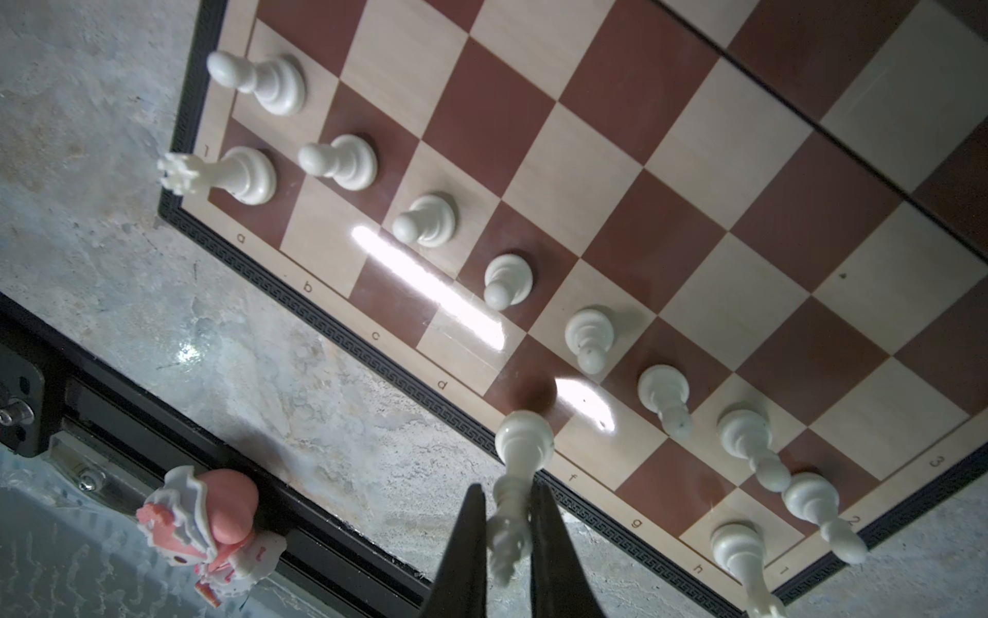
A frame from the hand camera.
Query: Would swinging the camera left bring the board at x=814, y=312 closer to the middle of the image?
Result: no
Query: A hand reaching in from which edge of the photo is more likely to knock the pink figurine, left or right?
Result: left
